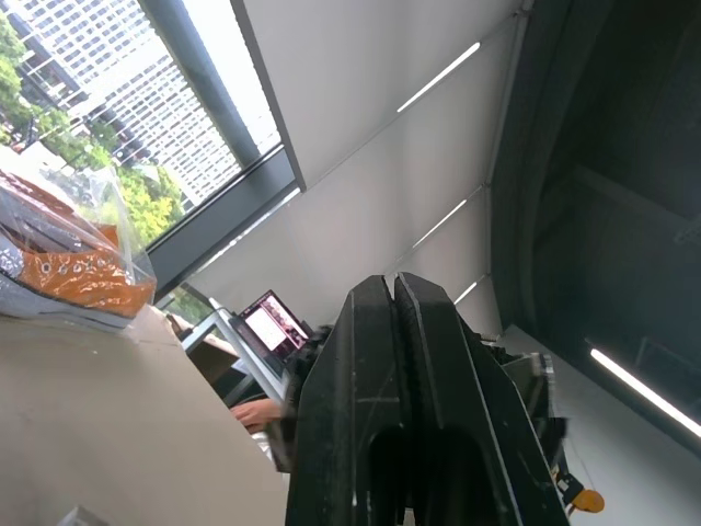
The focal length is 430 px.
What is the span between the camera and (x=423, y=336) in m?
0.07

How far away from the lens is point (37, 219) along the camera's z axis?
0.34 m

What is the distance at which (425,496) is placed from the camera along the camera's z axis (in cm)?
6.1

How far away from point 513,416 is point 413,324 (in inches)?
0.79

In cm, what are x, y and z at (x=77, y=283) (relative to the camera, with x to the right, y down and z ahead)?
(-23.9, 1.6, 37.5)

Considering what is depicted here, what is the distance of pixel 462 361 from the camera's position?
0.06m

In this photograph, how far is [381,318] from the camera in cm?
7.3

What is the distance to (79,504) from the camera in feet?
0.77

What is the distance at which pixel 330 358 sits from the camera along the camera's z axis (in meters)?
0.07

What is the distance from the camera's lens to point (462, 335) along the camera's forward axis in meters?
0.07

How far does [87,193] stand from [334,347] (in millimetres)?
506

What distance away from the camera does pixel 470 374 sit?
0.06 metres

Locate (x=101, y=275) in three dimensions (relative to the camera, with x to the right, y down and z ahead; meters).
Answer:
(-0.232, 0.010, 0.401)

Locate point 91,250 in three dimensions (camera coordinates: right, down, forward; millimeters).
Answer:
(-232, -13, 385)
